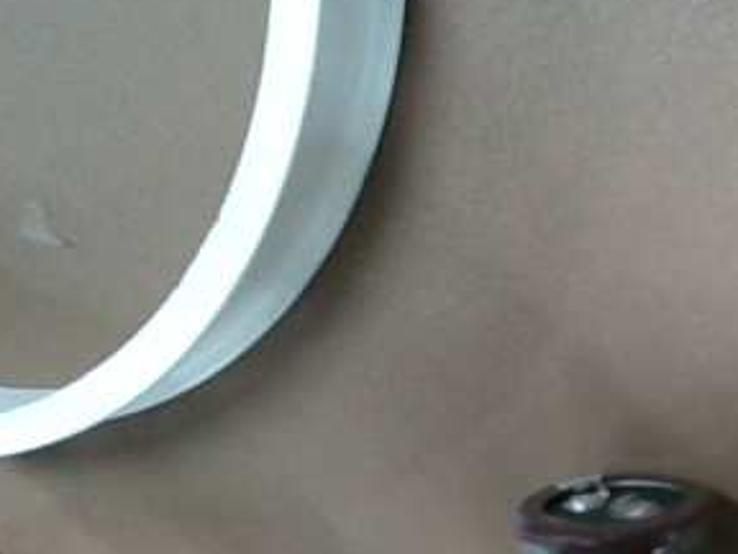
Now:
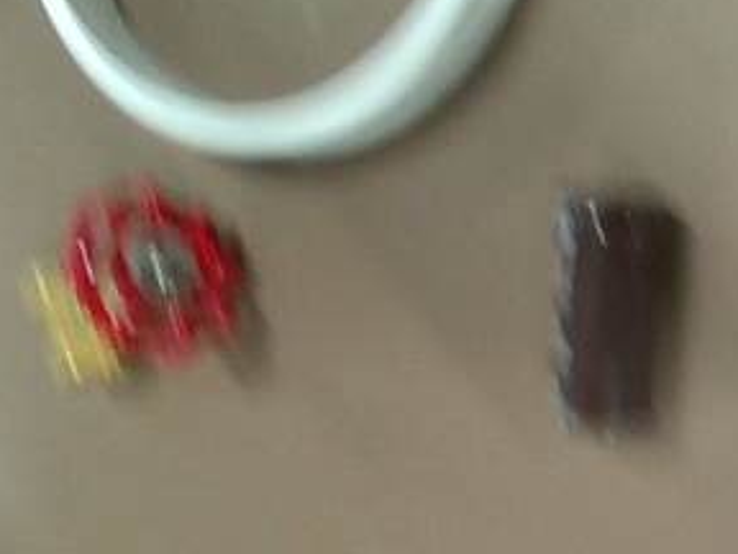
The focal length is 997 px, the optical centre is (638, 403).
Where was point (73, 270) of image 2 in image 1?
out of view
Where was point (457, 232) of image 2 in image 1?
[342, 536]
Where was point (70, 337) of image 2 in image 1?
out of view
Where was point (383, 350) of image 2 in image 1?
out of view
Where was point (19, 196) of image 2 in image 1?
out of view
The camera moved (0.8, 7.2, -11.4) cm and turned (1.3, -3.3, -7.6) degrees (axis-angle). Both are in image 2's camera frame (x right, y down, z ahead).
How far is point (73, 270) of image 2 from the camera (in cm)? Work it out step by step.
In image 1: out of view, so can't triangulate
Depth ~ 28.2 cm
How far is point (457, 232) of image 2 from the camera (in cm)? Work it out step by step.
In image 1: (342, 536)
Lens distortion: small
With the camera's turn undone = (342, 536) rotated by (-1.3, 3.3, 7.6) degrees = (386, 521)
Shift in y = 521 - 232 = 289 px
Pixels from centre = 521 - 403 = 118 px
Depth = (focal length * move down - pixels from centre * move ahead) / shift = (997 * 7.2 - 118 * (-11.4)) / 289 = (7178.4 - (-1345.2)) / 289 = 8523.6 / 289 = 29.5 cm
